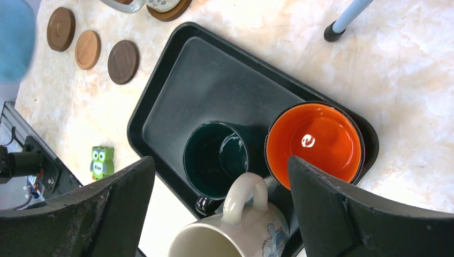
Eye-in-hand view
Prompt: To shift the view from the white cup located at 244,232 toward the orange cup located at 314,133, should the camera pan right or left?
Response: right

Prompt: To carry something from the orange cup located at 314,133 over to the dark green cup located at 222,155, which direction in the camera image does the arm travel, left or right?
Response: left

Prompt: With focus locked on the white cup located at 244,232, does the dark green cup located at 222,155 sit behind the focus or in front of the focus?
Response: behind the focus

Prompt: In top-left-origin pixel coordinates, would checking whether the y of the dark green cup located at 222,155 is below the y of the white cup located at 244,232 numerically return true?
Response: yes

